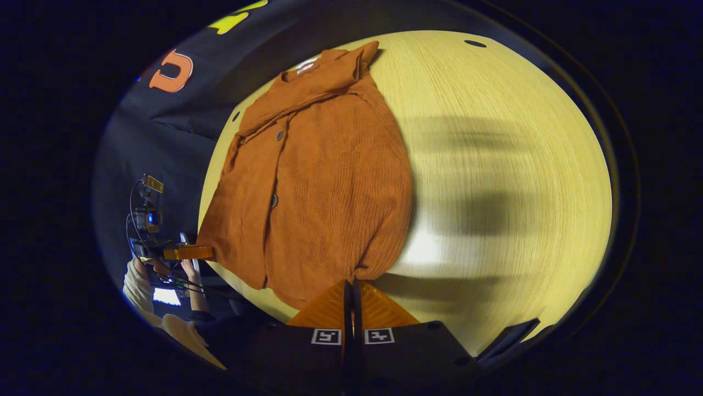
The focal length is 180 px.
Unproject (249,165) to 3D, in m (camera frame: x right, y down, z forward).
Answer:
(-0.209, -0.084, 0.307)

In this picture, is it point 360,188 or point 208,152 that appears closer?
point 360,188

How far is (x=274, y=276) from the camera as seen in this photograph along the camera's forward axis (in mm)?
215

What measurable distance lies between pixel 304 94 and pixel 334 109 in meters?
0.100

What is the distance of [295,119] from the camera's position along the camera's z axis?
265mm

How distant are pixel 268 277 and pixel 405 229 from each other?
213 millimetres

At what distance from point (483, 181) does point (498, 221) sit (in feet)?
0.142

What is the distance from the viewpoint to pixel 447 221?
13.8 centimetres

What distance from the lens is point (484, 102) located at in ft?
0.420

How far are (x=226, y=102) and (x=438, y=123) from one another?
2.870 ft

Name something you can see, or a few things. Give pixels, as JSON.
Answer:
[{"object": "dark cloth wall", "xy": [181, 115]}]

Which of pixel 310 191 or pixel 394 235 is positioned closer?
pixel 394 235

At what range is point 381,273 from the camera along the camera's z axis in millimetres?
146

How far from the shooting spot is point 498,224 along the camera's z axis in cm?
11.3

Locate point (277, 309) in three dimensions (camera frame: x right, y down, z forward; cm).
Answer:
(-12.4, 19.9, 22.1)

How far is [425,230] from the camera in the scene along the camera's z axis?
5.76 inches

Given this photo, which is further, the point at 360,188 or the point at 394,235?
the point at 360,188

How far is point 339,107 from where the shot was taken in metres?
0.222
